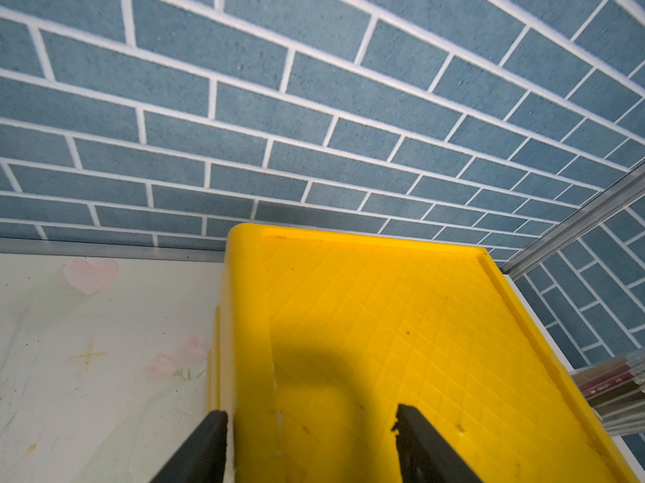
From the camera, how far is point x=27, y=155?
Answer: 10.0 in
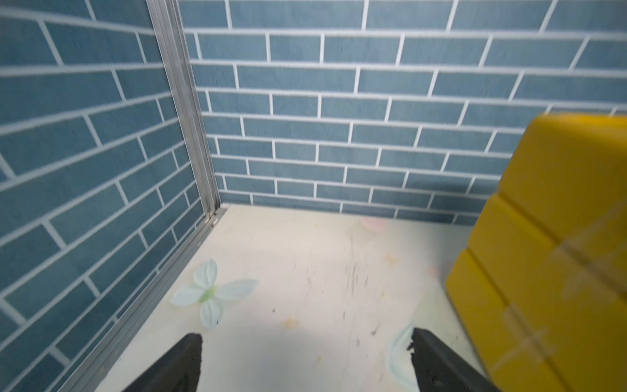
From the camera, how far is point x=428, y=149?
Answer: 16.4 in
